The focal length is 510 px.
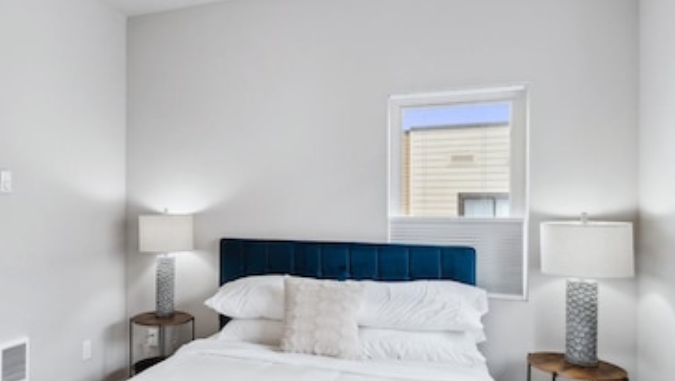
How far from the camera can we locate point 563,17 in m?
2.95

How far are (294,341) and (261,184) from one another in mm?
1166

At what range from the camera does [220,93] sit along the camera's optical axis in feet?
11.1

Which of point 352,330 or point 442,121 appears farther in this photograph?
point 442,121

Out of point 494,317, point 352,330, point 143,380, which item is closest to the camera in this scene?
point 143,380

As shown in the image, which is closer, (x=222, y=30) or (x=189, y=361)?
(x=189, y=361)

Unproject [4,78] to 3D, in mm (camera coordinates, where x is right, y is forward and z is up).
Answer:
(-1778, 2457, 605)

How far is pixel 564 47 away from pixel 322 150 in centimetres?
137

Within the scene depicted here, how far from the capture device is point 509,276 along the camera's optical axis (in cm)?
299

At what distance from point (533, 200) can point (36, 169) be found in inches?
109

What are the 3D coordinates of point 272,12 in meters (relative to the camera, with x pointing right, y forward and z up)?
(-0.44, 3.30, 1.15)

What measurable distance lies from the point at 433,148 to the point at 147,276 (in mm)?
2118

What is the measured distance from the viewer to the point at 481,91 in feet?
10.0

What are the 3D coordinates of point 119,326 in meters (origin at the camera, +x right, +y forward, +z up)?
(-1.58, 3.39, -0.98)

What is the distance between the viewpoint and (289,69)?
10.7 feet

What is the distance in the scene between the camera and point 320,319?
2500mm

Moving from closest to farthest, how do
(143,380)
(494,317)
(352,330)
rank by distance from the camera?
1. (143,380)
2. (352,330)
3. (494,317)

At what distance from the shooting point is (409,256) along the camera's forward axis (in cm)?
301

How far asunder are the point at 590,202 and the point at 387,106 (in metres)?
1.16

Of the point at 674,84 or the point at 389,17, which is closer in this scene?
the point at 674,84

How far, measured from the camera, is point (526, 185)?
2.98 metres

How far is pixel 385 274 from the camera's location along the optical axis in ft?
9.91

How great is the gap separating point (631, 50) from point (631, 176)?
63cm
